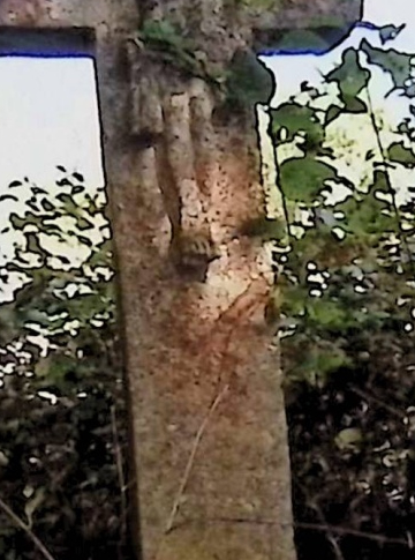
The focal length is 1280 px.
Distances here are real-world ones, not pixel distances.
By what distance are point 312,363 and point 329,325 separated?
0.37ft

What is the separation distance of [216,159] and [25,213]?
0.84 m

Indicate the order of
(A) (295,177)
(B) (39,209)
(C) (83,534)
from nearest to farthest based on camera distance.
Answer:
(A) (295,177)
(C) (83,534)
(B) (39,209)

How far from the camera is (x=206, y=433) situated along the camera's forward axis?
5.85 feet

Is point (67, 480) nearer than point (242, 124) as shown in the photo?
No

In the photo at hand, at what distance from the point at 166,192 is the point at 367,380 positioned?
0.60 meters

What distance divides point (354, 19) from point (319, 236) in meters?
0.40

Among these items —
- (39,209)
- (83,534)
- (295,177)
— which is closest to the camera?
(295,177)

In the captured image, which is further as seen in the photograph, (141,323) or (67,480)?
(67,480)

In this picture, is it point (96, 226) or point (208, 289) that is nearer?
point (208, 289)

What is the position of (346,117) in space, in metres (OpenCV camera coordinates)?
(0.27, -0.31, 2.49)

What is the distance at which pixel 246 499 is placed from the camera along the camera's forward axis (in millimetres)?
1782

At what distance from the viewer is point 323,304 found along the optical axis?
205cm

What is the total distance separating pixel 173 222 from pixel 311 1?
0.40 metres

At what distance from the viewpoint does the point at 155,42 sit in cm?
183

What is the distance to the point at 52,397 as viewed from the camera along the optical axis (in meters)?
2.41

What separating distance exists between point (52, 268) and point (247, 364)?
848mm

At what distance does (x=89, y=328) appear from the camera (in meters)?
2.46

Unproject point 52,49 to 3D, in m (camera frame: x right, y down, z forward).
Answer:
(-0.23, -0.34, 1.90)

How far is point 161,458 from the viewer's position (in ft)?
5.81

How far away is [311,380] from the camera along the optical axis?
2.17 meters

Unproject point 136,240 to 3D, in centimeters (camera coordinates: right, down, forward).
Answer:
(-10, -5, 180)

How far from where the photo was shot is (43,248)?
257 centimetres
